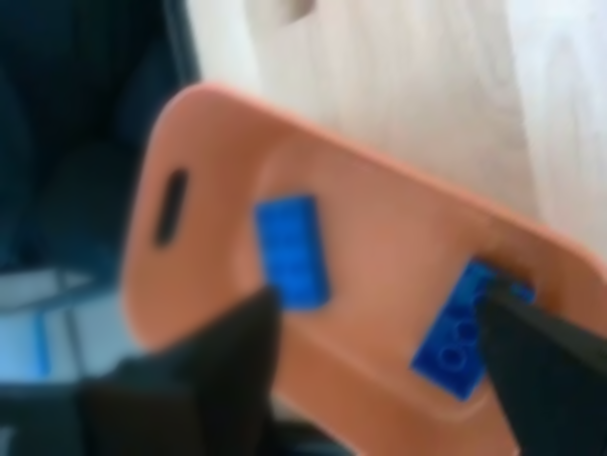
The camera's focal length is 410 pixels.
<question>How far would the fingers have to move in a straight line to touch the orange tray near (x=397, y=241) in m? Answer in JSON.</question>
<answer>{"answer_m": 0.124}</answer>
